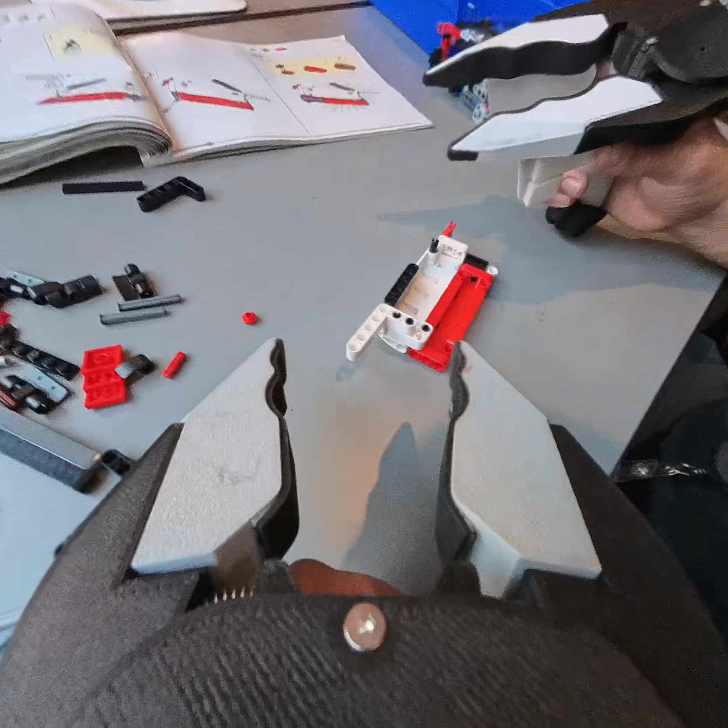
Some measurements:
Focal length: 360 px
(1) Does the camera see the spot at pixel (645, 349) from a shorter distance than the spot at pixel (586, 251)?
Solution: yep
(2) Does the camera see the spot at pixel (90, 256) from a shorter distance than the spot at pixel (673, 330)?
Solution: yep
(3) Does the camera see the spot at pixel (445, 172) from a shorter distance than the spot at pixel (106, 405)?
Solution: nope
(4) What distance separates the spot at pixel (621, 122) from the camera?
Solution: It's 17.7 cm away.
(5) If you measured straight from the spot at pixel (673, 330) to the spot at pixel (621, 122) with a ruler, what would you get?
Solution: About 15.9 cm, straight-line.
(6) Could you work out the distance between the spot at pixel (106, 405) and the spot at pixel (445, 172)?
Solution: It comes to 31.8 cm.
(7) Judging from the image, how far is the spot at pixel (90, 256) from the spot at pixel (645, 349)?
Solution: About 36.4 cm, straight-line.
